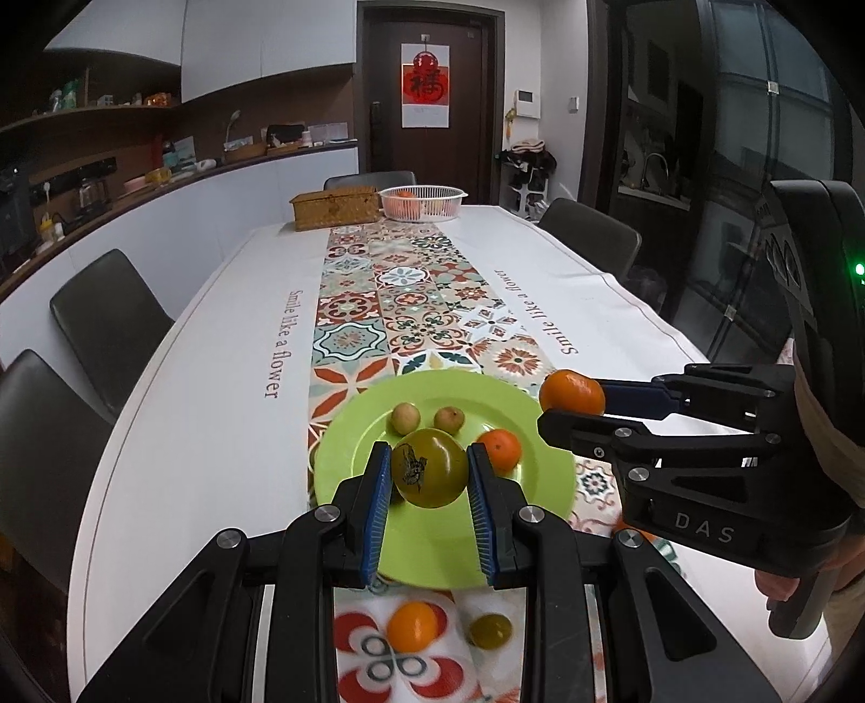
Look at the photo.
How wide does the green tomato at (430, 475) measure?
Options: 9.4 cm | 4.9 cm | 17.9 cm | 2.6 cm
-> 2.6 cm
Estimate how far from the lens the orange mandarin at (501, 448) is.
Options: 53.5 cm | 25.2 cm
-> 25.2 cm
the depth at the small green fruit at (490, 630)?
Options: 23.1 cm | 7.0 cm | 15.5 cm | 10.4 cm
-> 15.5 cm
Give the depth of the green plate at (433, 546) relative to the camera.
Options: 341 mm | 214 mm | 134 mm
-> 214 mm
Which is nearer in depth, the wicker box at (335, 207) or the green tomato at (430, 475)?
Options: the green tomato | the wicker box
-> the green tomato
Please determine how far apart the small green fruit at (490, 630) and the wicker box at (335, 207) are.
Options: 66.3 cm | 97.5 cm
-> 97.5 cm
